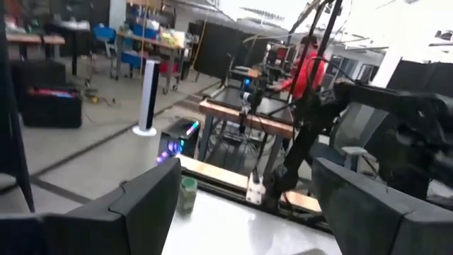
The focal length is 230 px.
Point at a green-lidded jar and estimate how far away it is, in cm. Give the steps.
Pixel: (187, 188)
Endpoints: (184, 214), (190, 178)
Apparent size = sqrt((190 - 184)^2 + (214 - 178)^2) = 36 px
Physical size ≈ 10.7 cm
Depth = focal length * physical size / apparent size = 230 * 10.7 / 36 = 68.4 cm
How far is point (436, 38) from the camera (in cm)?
375.9
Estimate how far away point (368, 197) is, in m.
0.070
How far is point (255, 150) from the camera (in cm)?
289.7
